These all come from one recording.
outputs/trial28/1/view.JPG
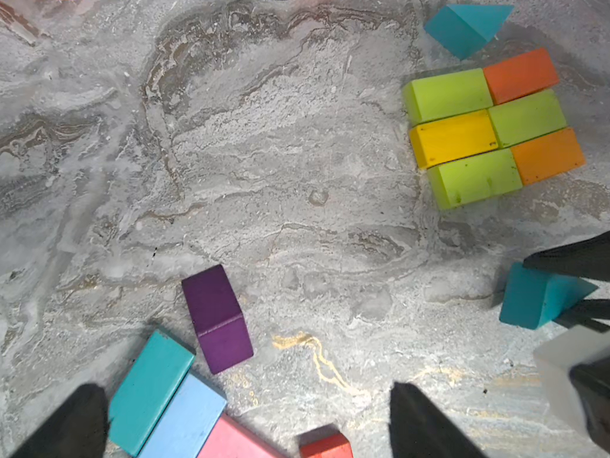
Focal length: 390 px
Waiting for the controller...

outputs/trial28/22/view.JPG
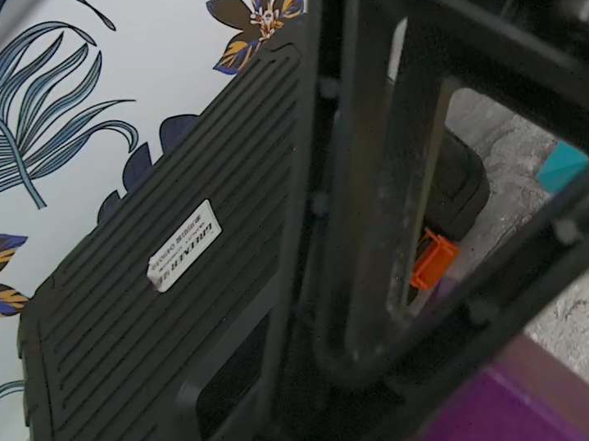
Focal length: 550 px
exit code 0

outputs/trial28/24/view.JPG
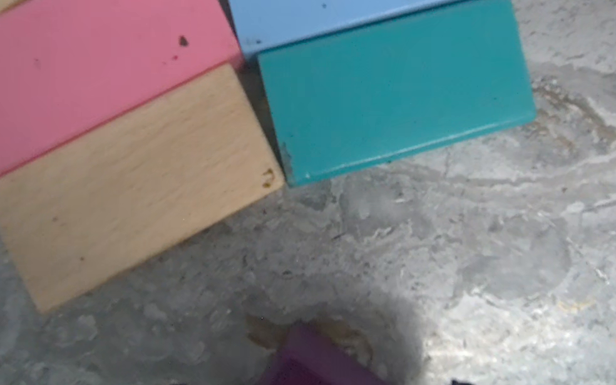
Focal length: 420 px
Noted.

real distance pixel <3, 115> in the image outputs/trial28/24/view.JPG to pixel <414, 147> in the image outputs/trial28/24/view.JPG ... 9 cm
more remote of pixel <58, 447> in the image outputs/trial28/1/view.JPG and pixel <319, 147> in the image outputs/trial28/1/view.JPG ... pixel <319, 147> in the image outputs/trial28/1/view.JPG
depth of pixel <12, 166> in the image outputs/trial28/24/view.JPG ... 9 cm
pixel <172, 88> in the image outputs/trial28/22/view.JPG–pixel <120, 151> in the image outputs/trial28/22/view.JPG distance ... 8 cm
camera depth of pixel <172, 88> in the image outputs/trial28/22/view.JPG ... 65 cm
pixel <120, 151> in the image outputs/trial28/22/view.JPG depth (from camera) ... 65 cm
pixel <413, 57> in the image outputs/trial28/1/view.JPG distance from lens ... 31 cm
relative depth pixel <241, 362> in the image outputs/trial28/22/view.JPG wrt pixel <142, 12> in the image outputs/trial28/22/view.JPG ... -17 cm
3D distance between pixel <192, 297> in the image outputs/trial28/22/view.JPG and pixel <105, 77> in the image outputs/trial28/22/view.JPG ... 26 cm
